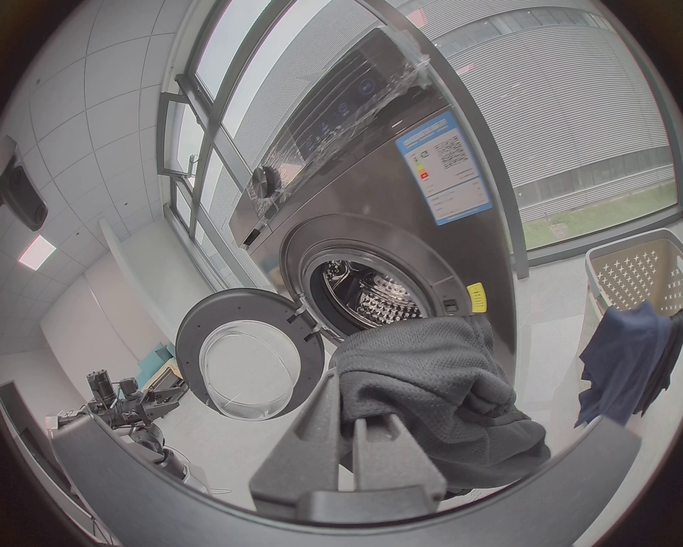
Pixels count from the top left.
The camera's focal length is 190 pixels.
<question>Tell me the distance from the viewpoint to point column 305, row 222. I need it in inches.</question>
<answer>12.6 in</answer>
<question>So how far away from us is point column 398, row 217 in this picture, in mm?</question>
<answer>225 mm</answer>
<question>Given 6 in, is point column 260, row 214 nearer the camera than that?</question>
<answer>no</answer>
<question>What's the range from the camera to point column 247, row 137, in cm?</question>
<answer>117.6 cm</answer>
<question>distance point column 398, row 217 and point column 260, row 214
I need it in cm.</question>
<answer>28.1 cm</answer>
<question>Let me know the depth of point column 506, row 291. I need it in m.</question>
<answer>0.193 m</answer>
